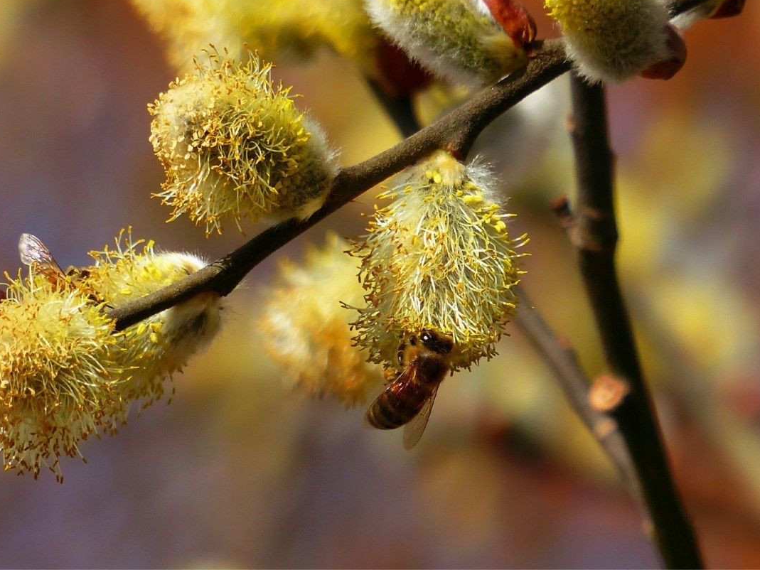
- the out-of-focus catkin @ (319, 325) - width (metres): 0.019
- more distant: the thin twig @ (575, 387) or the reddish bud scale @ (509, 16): thin twig
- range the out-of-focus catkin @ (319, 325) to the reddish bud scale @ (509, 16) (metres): 0.049
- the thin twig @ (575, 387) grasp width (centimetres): 0.4
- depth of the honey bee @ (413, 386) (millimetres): 133
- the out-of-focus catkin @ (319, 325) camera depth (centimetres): 14.9
